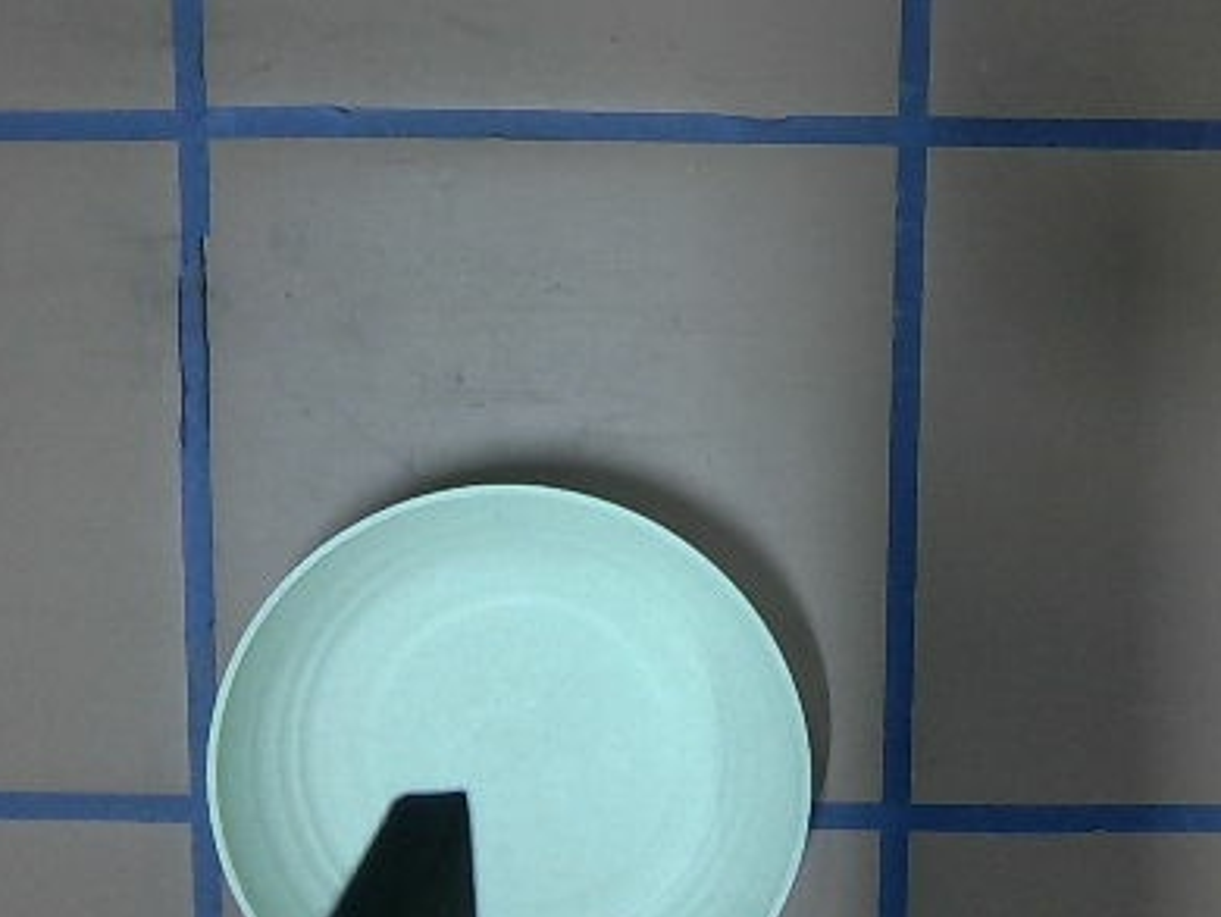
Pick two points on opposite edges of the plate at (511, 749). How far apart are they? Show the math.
Actual size ~ 20.1 cm
Opposite edges: (237, 641), (794, 885)
Apparent size = sqrt((794 - 237)**2 + (885 - 641)**2) = 608 px
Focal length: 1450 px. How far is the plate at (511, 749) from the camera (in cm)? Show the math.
Distance from the camera = focal length * actual size / apparent size = 1450 * 20.1 / 608 = 47.9 cm
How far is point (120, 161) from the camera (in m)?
0.488
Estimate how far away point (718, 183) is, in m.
0.489
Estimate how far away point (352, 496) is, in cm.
49.9
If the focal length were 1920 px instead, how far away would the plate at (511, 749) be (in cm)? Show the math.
Distance from the camera = focal length * actual size / apparent size = 1920 * 20.1 / 608 = 63.5 cm
